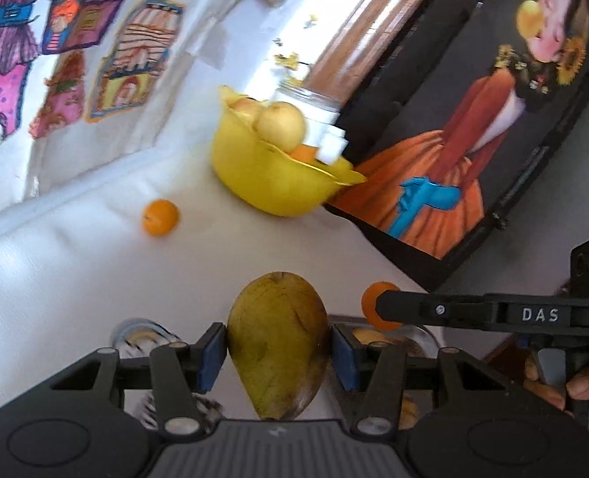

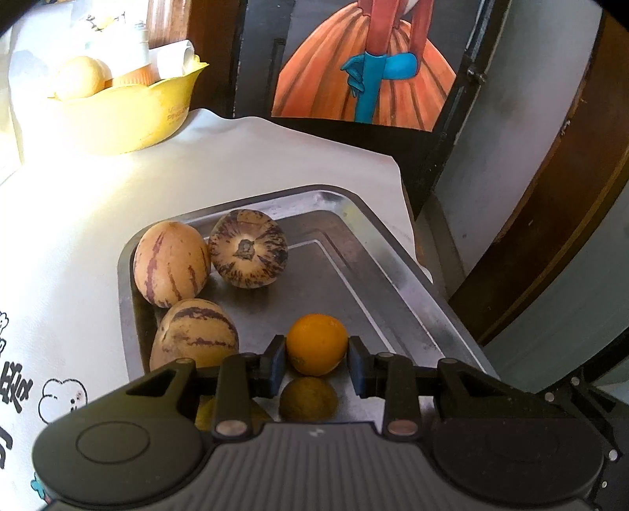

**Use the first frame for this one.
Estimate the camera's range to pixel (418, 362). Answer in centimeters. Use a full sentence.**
The picture puts pixel (418, 362) at a depth of 9.7 cm.

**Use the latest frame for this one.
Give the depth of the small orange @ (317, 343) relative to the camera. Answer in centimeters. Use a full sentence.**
From where the picture was taken, the small orange @ (317, 343) is about 14.2 cm away.

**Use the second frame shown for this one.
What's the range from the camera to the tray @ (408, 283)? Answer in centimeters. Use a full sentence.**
Seen from the camera, the tray @ (408, 283) lies at a depth of 20.4 cm.

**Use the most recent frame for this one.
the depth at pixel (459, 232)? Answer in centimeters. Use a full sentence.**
Looking through the camera, pixel (459, 232) is about 118.8 cm away.

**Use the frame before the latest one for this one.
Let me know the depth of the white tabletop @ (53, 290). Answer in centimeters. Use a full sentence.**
The white tabletop @ (53, 290) sits 17.2 cm from the camera.

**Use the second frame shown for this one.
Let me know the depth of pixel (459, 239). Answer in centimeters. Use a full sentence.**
The picture puts pixel (459, 239) at a depth of 118.2 cm.

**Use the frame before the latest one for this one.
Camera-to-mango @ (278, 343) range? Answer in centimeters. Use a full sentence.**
The estimated depth of the mango @ (278, 343) from the camera is 13.3 cm.

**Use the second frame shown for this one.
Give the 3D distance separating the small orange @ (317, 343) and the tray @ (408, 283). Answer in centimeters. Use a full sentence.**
From the small orange @ (317, 343) to the tray @ (408, 283) it is 9.4 cm.

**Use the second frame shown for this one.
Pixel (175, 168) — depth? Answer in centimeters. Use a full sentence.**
Along the camera's viewing axis, pixel (175, 168) is 27.7 cm out.

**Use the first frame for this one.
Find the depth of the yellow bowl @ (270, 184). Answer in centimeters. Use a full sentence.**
The distance between the lens and the yellow bowl @ (270, 184) is 36.6 cm.

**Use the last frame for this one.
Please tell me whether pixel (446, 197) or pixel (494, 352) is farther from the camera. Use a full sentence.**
Checking pixel (446, 197) against pixel (494, 352), the farther from the camera turns out to be pixel (446, 197).

